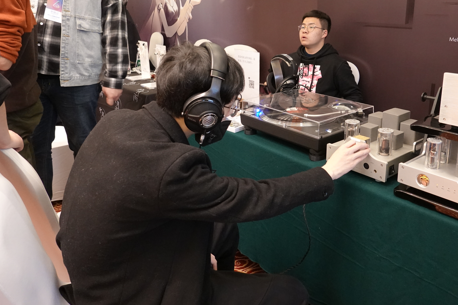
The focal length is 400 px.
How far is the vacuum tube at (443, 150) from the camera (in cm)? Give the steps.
Edge pixels: (443, 137), (445, 163)
Actual span parallel to the image plane ≈ 7.9 cm
Apparent span = √((445 − 443)² + (163 − 137)²) = 26 px
Depth = focal length × actual span / apparent span = 400 × 7.9 / 26 = 121.5 cm
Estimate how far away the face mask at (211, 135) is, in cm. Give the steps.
Edge pixels: (195, 139), (230, 122)
Actual span parallel to the image plane ≈ 10.8 cm
Apparent span = √((230 − 195)² + (139 − 122)²) = 39 px
Depth = focal length × actual span / apparent span = 400 × 10.8 / 39 = 110.8 cm
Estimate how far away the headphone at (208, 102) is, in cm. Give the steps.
Edge pixels: (224, 50), (198, 139)
Actual span parallel to the image plane ≈ 24.6 cm
Apparent span = √((224 − 198)² + (139 − 50)²) = 93 px
Depth = focal length × actual span / apparent span = 400 × 24.6 / 93 = 105.8 cm
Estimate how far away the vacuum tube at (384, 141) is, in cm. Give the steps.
Edge pixels: (385, 127), (383, 155)
Actual span parallel to the image plane ≈ 9.7 cm
Apparent span = √((385 − 383)² + (155 − 127)²) = 28 px
Depth = focal length × actual span / apparent span = 400 × 9.7 / 28 = 138.6 cm
